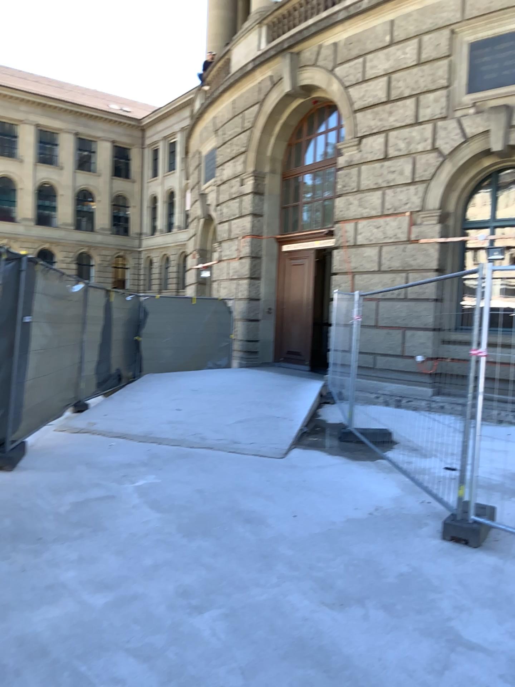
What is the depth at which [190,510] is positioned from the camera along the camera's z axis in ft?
14.2

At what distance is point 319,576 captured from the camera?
333cm

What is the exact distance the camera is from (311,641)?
264 centimetres

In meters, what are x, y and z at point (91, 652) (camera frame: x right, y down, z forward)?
(-0.72, 1.34, 2.47)

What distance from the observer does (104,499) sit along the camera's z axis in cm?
448

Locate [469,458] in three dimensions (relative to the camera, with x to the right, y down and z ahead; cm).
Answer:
(152, 85, 412)

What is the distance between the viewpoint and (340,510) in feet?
15.0

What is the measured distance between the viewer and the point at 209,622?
9.04 ft

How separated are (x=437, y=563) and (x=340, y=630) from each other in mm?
1146

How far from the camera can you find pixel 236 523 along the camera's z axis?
411 centimetres

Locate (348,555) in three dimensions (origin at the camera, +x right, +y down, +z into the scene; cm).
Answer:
(58, 138, 367)

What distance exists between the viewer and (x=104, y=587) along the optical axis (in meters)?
3.04

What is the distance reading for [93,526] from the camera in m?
3.91

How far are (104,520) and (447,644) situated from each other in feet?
7.84
